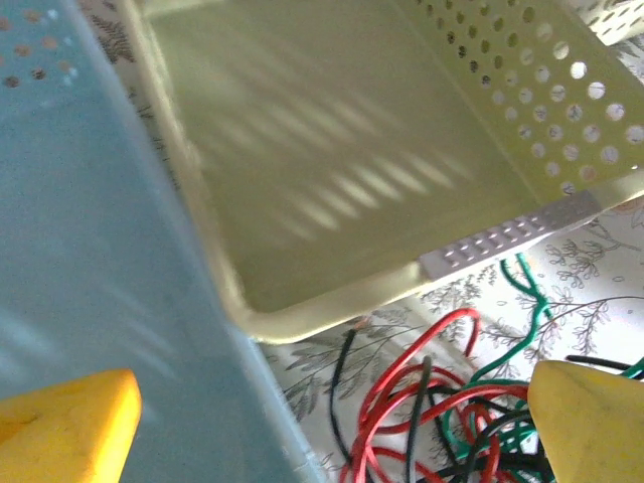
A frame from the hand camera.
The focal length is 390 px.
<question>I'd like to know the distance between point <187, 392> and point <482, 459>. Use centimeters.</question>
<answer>13.3 centimetres</answer>
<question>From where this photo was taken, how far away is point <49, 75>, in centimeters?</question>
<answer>22.6 centimetres</answer>
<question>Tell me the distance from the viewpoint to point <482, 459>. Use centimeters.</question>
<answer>15.2 centimetres</answer>
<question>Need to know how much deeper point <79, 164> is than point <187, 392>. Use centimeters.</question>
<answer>4.4 centimetres</answer>
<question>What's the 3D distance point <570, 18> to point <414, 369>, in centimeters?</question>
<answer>20.2 centimetres</answer>
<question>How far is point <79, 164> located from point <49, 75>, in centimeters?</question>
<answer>5.3 centimetres</answer>
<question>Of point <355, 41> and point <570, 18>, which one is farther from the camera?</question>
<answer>point <355, 41></answer>
